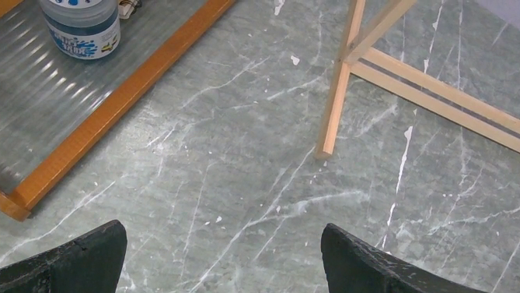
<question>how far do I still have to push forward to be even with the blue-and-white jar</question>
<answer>Approximately 20.3 centimeters</answer>
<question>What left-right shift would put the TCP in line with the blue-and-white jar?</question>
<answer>12.4 centimeters to the left</answer>
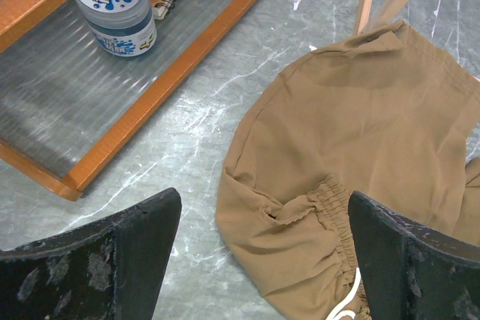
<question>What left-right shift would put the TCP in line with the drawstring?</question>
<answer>7.5 centimeters to the right</answer>
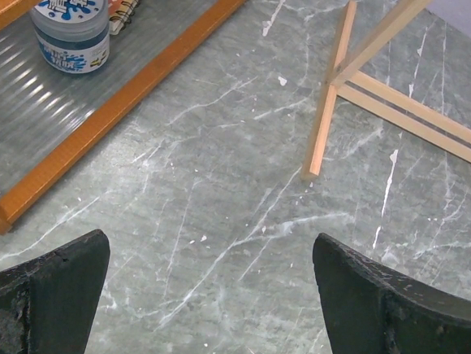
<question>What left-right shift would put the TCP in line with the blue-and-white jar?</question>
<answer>12.0 centimeters to the left</answer>
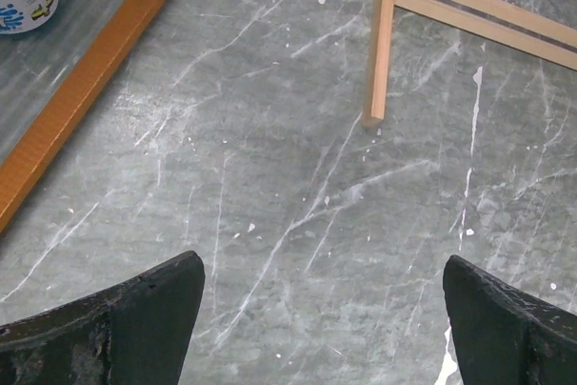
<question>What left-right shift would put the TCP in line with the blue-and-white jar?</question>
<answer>19.7 centimeters to the left</answer>
